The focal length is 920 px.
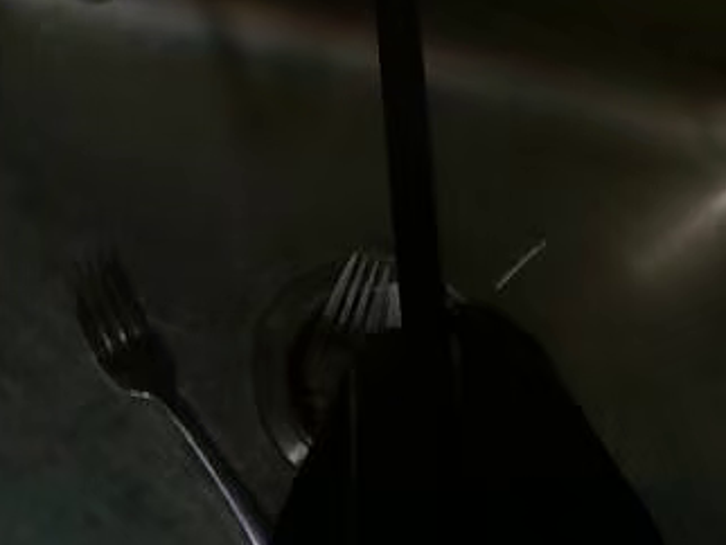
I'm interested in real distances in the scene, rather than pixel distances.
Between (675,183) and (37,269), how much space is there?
29.3 cm

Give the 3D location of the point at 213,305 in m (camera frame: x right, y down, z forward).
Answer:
(-0.058, 0.012, 0.356)

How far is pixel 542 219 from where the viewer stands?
413 mm

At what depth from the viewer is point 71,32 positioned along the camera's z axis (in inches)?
14.76

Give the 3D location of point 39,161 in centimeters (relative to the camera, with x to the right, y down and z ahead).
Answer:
(-12.7, -4.4, 35.5)

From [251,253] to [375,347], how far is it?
0.27 metres

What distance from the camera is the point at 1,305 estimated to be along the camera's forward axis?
332mm

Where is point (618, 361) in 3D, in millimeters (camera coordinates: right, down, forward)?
(111, 38, 400)

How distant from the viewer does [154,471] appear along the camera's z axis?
0.33m

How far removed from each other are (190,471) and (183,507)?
0.041ft

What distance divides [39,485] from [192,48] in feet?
0.61

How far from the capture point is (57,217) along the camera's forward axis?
0.35 meters

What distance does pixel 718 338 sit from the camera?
421 millimetres

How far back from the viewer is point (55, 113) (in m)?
0.36

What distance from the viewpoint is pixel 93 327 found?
340 millimetres

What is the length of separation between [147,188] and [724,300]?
26.9cm

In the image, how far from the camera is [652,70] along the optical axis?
0.42 metres

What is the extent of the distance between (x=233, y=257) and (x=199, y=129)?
58mm
